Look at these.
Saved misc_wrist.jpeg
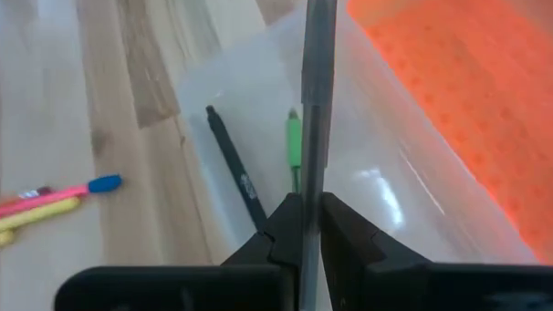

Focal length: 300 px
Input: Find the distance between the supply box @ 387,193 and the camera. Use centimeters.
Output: approx. 19.4 cm
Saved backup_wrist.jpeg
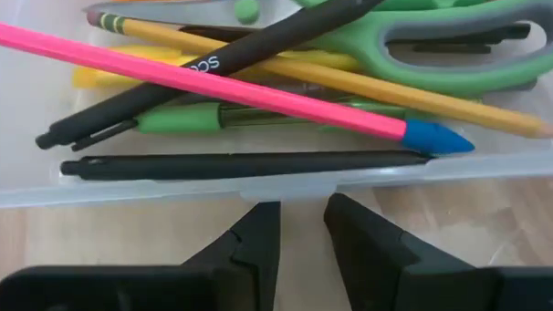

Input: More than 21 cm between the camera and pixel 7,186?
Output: no
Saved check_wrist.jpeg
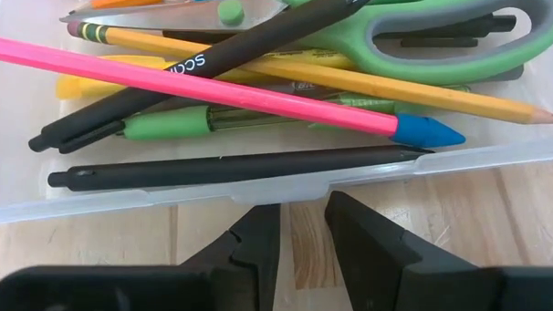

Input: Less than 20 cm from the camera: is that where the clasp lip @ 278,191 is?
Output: yes
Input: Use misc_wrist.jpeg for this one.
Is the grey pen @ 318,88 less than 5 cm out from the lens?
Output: no
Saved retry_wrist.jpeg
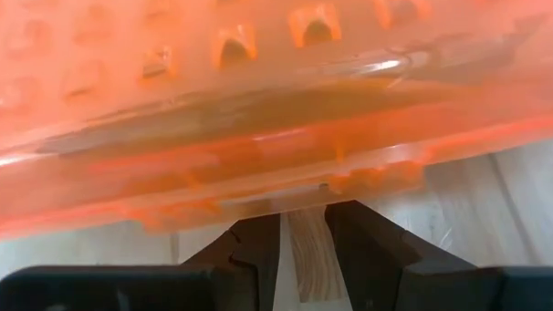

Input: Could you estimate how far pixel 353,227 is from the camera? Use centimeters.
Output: approx. 8.3 cm
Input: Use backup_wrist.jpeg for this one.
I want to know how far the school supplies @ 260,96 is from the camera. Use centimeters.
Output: approx. 9.0 cm
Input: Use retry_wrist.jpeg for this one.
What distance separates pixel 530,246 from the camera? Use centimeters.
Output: approx. 9.2 cm
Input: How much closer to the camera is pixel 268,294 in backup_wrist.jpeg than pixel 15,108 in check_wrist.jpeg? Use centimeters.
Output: 5.1 cm
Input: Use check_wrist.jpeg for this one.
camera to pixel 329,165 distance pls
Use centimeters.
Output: approx. 9.7 cm
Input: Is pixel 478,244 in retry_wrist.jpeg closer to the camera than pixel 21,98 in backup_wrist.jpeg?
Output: yes
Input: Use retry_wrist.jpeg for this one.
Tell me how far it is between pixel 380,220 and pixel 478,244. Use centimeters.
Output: approx. 3.8 cm
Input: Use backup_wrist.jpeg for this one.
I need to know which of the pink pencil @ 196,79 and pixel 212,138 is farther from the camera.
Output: pixel 212,138
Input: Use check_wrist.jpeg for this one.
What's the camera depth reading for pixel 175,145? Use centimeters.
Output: approx. 11.3 cm
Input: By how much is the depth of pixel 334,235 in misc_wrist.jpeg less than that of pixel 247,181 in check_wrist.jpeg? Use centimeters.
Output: 2.4 cm
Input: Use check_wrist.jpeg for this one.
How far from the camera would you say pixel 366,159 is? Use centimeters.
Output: approx. 9.7 cm
